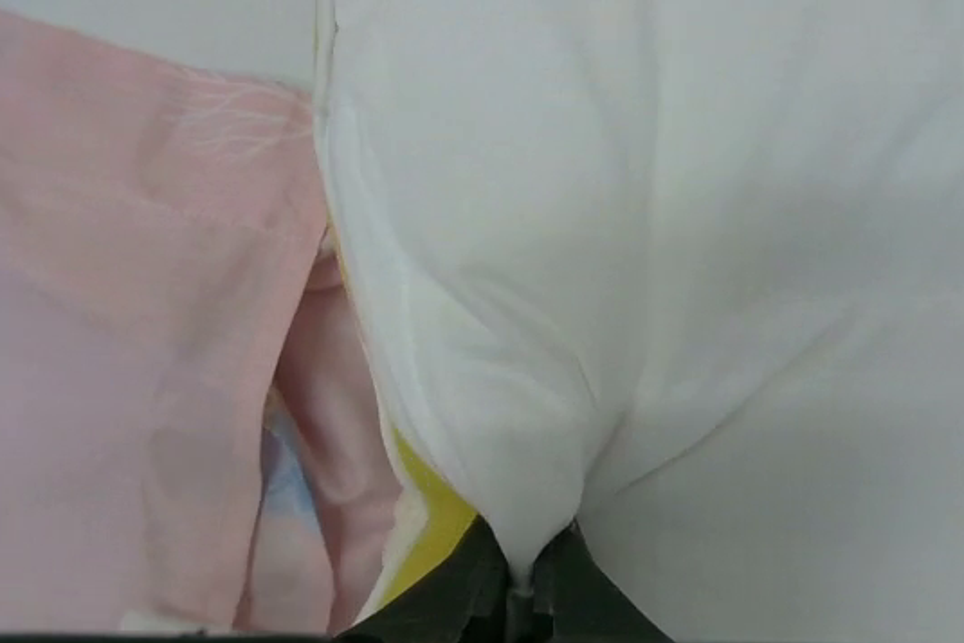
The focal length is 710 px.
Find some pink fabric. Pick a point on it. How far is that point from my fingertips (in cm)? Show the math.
Where the fingertips would meet: pixel (530, 514), depth ≈ 14.9 cm
Pink fabric: pixel (148, 211), depth ≈ 21.2 cm
Ahead = object depth - fingertip depth = 21.2 - 14.9 = 6.3 cm
Right of the fingertips ≈ -11.8 cm
Down from the fingertips ≈ -8.3 cm
Straight-line distance = √(ahead² + right² + down²) = √(6.3² + (-11.8)² + (-8.3)²) = 15.7 cm
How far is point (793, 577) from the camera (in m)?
0.210
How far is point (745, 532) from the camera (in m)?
0.207
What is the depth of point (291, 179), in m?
0.216
